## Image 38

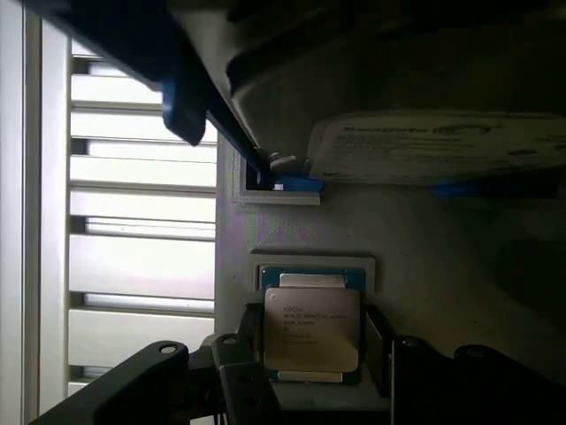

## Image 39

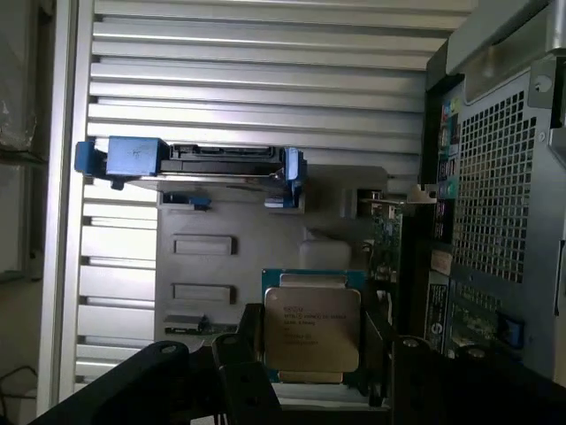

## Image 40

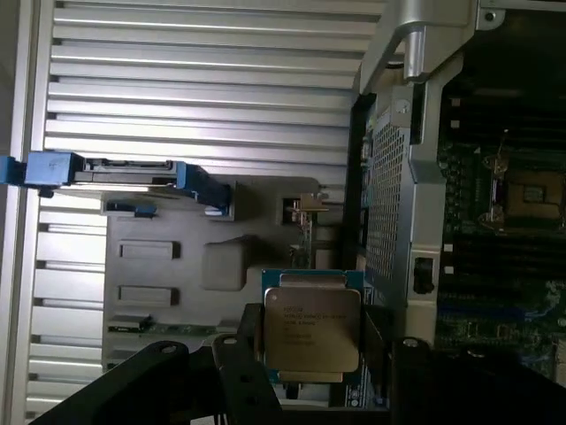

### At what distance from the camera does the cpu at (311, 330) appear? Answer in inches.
5.7 inches

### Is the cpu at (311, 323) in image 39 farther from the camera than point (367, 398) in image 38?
no

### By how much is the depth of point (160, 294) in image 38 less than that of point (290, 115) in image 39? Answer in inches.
6.2 inches

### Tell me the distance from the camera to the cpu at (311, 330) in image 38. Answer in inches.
5.7 inches

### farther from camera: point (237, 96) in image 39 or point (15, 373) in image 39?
point (15, 373) in image 39

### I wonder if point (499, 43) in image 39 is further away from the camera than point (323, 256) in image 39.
yes

